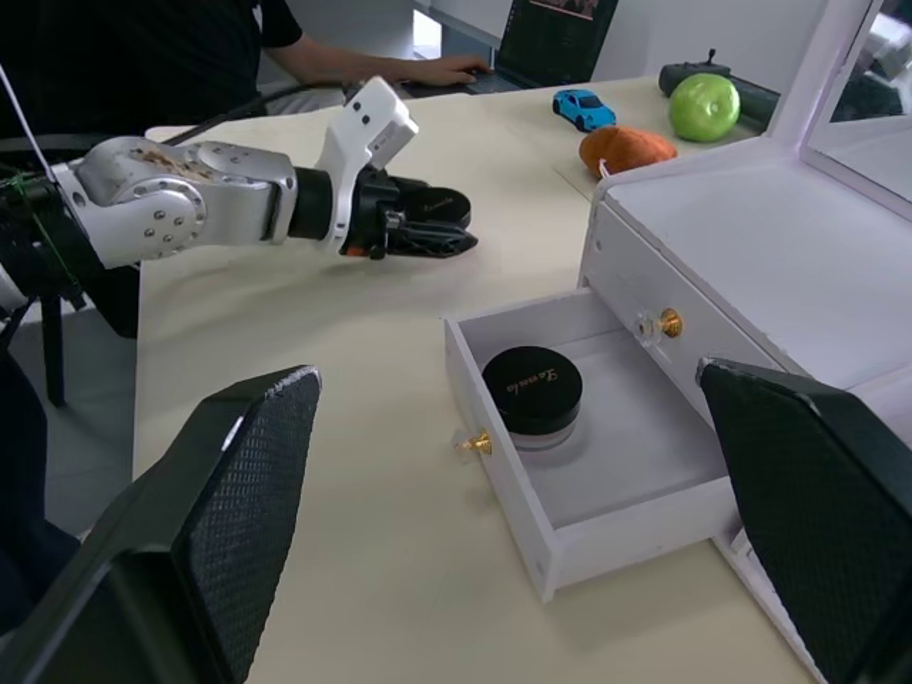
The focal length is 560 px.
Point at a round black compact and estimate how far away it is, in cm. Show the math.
Pixel: (533, 384)
Opposite edges: (518, 348), (562, 440)
Size in pixels = sqrt((562 - 518)^2 + (440 - 348)^2) = 102 px
Physical size ≈ 5.6 cm
Depth = focal length * physical size / size in pixels = 560 * 5.6 / 102 = 30.7 cm
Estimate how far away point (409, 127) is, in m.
0.372
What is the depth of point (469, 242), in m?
0.449
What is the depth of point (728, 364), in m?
0.095
